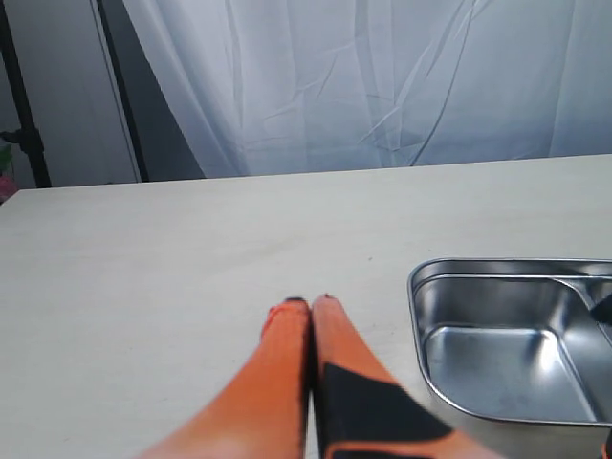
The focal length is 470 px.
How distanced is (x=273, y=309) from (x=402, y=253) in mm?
157

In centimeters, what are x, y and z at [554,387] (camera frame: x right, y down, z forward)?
(17.8, 12.8, 33.9)

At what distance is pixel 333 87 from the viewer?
0.733 metres

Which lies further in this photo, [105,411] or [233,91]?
[233,91]

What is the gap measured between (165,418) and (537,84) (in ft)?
2.271

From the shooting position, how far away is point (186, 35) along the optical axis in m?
0.721

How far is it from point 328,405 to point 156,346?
0.358 meters

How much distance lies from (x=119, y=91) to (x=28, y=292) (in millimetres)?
648

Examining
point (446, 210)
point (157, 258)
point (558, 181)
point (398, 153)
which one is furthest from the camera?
point (398, 153)

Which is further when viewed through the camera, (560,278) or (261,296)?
(261,296)

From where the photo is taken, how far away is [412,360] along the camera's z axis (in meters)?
0.367

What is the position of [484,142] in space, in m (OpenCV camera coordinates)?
(0.295, -0.106, 0.776)

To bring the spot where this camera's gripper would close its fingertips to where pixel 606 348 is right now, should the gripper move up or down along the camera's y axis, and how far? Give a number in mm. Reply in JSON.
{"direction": "down", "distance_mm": 61}

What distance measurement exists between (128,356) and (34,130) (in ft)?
1.622

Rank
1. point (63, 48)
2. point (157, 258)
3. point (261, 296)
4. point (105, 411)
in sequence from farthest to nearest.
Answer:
1. point (63, 48)
2. point (157, 258)
3. point (261, 296)
4. point (105, 411)

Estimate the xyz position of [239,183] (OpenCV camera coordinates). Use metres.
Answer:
(-0.094, -0.035, 0.679)

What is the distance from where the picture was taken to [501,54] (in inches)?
28.04

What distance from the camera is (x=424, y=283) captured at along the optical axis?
0.359 m

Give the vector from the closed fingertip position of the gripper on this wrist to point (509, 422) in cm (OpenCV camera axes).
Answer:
(10.4, 7.9, 12.6)

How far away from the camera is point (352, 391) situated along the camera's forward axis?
0.075 meters

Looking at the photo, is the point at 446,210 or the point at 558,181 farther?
the point at 558,181

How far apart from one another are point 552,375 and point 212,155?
0.628 metres

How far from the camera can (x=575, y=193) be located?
1.949 feet

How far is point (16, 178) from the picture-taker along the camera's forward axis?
0.929 meters

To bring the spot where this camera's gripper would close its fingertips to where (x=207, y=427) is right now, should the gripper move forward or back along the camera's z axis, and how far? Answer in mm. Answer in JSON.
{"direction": "back", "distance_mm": 55}

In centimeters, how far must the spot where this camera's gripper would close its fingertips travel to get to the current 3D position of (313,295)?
32.9

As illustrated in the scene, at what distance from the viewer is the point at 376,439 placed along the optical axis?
0.062 meters
